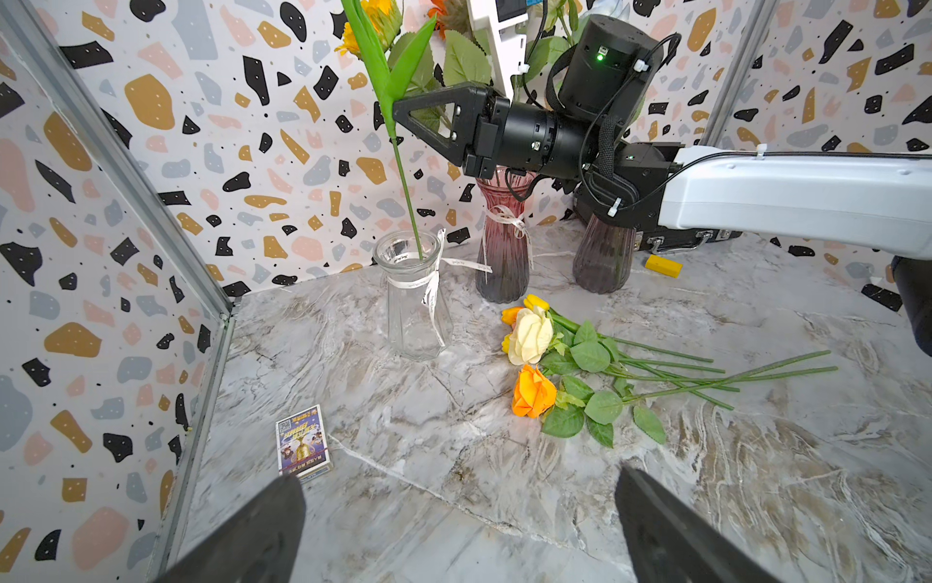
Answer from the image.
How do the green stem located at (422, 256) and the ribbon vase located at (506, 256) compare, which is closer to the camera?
the green stem

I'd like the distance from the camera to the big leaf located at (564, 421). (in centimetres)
44.4 cm

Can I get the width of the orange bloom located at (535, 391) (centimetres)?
5.4 cm

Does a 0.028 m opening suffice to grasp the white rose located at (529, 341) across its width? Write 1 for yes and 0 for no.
0

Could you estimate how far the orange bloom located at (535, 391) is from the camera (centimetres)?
44.0 cm

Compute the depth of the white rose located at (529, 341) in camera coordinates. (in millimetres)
467 mm

